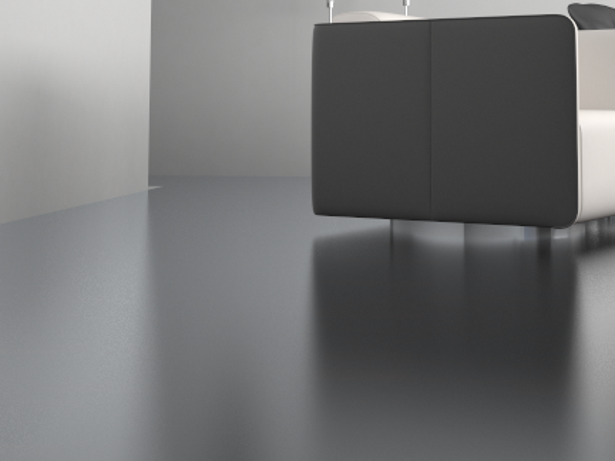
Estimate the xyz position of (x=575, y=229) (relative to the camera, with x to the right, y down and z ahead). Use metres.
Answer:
(0.83, 0.00, 3.95)

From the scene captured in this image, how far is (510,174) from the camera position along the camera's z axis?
12.0ft

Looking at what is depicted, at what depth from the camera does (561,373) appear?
1.86 meters

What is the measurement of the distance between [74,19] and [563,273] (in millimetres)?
2644

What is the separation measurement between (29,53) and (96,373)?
2.80 m

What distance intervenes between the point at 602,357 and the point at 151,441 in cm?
79

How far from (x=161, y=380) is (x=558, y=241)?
7.02 ft

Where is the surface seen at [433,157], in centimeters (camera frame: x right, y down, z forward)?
(38, -22, 380)

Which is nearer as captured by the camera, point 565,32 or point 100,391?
point 100,391

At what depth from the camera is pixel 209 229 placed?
4.08 m

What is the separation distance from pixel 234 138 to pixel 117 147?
1945mm

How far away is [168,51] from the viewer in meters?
7.51

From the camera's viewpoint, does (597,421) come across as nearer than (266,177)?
Yes

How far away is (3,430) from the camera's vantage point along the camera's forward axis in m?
1.54

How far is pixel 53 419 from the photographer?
1.60 m

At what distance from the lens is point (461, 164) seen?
3748 millimetres

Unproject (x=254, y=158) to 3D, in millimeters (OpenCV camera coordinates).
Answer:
(-317, -426, 7493)

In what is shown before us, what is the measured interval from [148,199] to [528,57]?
230cm

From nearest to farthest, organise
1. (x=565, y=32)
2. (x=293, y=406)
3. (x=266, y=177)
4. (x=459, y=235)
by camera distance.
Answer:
(x=293, y=406) → (x=565, y=32) → (x=459, y=235) → (x=266, y=177)

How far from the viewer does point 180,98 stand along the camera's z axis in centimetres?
752

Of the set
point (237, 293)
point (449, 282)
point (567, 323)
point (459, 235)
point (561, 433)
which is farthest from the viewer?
point (459, 235)

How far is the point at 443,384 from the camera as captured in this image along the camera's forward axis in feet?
5.86

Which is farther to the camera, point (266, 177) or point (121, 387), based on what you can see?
point (266, 177)
